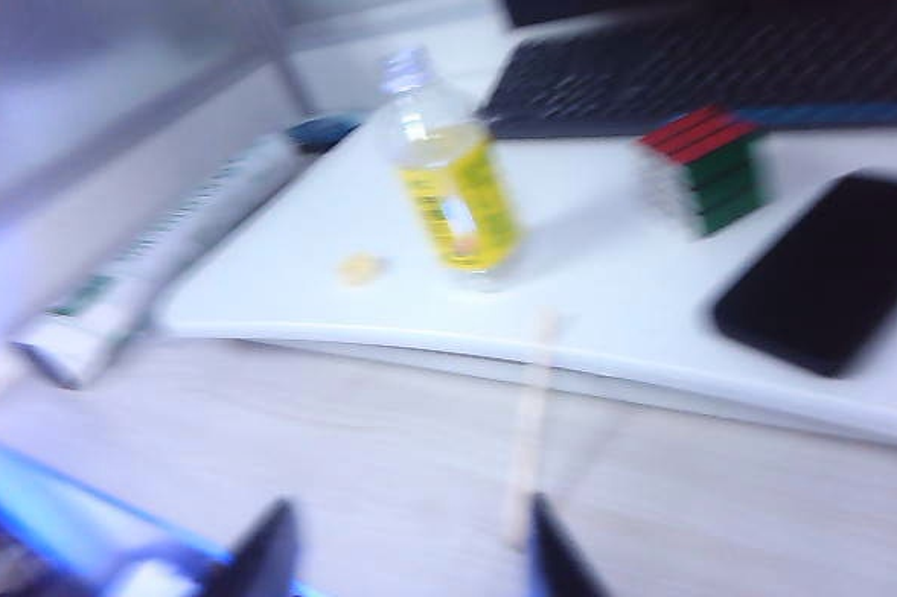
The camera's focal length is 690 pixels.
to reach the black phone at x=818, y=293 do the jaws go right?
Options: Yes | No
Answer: Yes
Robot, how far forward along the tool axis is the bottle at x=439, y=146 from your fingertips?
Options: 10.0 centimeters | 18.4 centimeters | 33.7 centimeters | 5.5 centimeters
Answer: 33.7 centimeters
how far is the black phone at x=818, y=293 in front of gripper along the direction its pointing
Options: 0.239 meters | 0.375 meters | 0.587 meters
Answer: 0.239 meters
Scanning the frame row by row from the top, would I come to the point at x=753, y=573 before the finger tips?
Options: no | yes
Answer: no
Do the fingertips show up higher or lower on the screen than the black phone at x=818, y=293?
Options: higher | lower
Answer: lower
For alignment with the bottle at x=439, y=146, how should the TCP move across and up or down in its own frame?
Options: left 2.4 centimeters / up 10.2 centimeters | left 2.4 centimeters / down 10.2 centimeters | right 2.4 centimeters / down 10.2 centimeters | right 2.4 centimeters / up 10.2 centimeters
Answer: left 2.4 centimeters / down 10.2 centimeters
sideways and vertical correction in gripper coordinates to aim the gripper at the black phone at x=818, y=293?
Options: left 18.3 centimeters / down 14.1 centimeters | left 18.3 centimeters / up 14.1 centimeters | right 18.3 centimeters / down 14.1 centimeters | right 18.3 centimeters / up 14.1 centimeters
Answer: right 18.3 centimeters / down 14.1 centimeters
